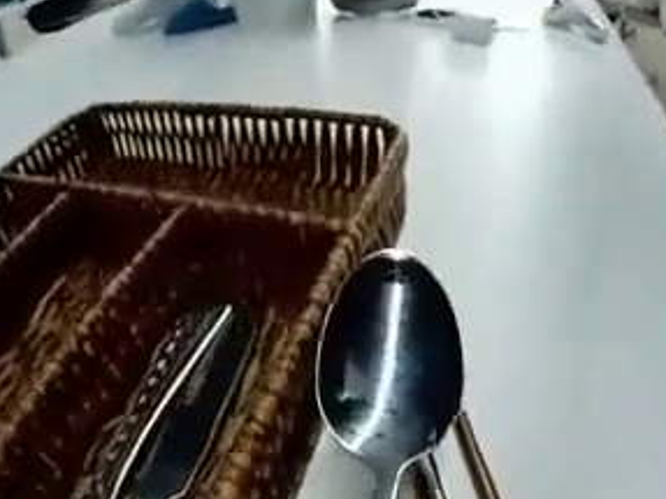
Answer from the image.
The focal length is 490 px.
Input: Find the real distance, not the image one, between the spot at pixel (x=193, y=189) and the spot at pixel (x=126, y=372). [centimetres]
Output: 14.9 centimetres
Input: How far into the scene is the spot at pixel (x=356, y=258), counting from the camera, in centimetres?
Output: 19.5 centimetres
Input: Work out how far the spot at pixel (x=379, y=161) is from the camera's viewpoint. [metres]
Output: 0.278 metres
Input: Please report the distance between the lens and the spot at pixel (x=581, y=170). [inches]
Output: 12.6 inches
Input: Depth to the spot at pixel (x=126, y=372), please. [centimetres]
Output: 19.1 centimetres
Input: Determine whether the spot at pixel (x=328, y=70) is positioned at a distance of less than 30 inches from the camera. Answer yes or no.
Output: yes
